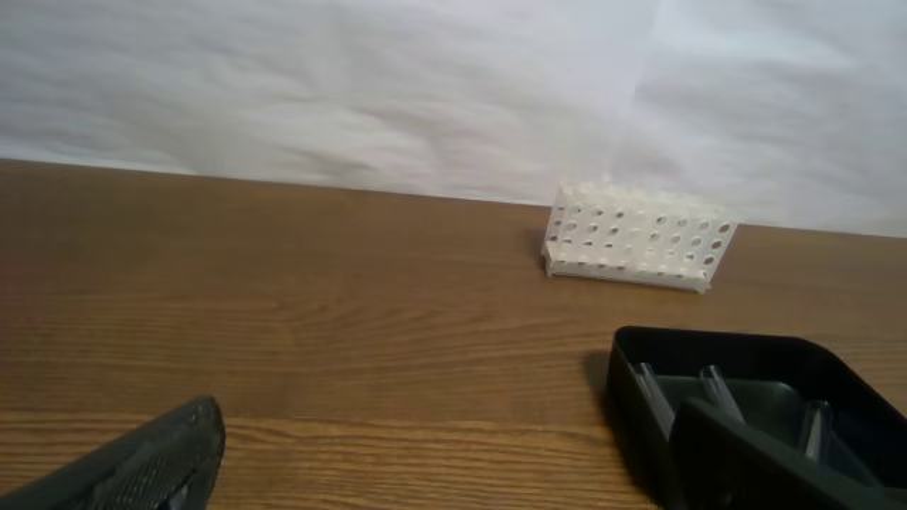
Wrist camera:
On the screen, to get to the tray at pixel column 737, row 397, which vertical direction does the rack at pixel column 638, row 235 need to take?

down

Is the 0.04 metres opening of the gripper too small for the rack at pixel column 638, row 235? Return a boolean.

true

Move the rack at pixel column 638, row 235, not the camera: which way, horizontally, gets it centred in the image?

left

